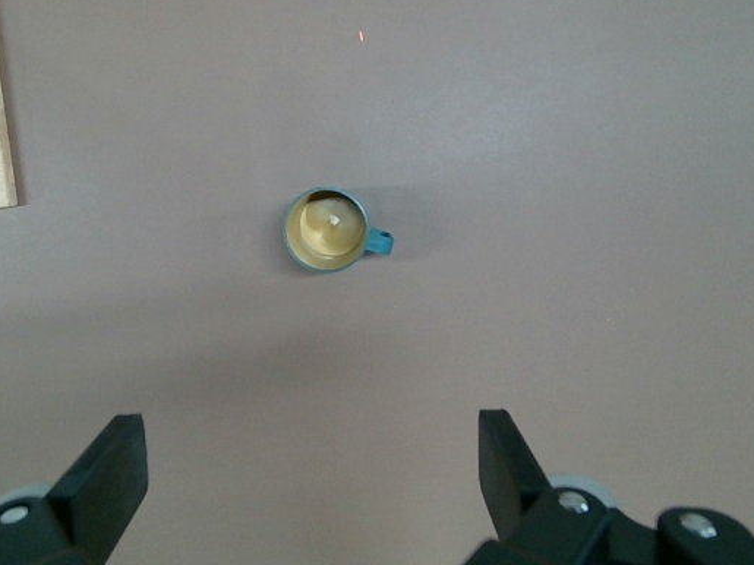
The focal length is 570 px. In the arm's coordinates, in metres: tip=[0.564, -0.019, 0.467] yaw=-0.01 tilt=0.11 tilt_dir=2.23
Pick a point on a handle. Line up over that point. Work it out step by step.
Handle: pixel (378, 239)
Where the gripper would land: (366, 257)
Error right in the image ~ 0.014 m
Error up in the image ~ 0.023 m
Image right, in the arm's axes = (cos(yaw), sin(yaw)) = (cos(-0.01), sin(-0.01)) = (1.000, -0.010)
Image up, in the arm's axes = (-sin(yaw), cos(yaw)) = (0.010, 1.000)
Move = error right * image right + error up * image up = 0.014 * (1.000, -0.010) + 0.023 * (0.010, 1.000) = (0.014, 0.023) m
New position = tip + move = (0.564, -0.019) + (0.014, 0.023) = (0.578, 0.004) m
Distance to move = sqrt(0.014**2 + 0.023**2) = 0.027 m
Lined up before moving (within 0.02 m)? 0.027 >= 0.02, so no
